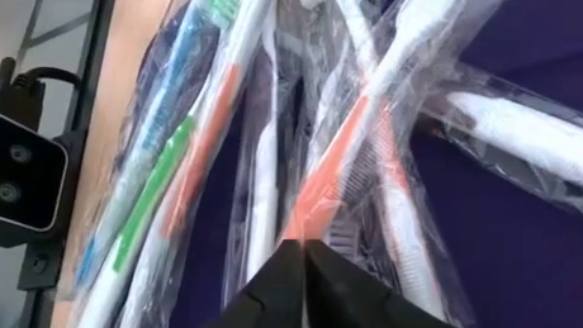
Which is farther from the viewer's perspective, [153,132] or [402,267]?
[153,132]

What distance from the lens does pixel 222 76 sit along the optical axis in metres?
0.145

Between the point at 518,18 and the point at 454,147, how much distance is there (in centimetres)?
4.9

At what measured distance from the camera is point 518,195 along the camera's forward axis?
0.114m

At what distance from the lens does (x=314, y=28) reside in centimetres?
14.7

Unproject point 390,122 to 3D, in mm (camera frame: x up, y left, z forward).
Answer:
(12, -27, 118)

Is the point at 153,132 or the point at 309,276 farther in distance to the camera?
the point at 153,132

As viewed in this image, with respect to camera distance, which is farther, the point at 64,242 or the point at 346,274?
the point at 64,242

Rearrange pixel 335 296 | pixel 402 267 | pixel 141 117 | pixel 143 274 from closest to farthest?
pixel 335 296 → pixel 402 267 → pixel 143 274 → pixel 141 117

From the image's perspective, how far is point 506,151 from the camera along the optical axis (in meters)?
0.114

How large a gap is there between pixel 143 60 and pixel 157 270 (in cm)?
11.4

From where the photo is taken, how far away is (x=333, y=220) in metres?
0.112

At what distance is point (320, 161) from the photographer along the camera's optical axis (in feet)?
0.377

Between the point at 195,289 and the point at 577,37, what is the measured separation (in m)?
0.140

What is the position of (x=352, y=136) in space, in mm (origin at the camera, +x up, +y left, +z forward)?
(7, -16, 114)

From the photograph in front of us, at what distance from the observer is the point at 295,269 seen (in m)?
0.084

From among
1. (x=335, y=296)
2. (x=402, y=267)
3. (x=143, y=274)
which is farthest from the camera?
(x=143, y=274)

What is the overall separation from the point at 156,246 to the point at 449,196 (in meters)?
0.094

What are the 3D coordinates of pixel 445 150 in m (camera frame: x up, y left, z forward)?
(0.004, -0.046, 0.126)

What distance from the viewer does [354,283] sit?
0.256ft

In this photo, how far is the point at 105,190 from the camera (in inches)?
6.74

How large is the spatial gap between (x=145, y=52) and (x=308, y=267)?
0.164 metres

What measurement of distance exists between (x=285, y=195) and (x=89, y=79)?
155 mm
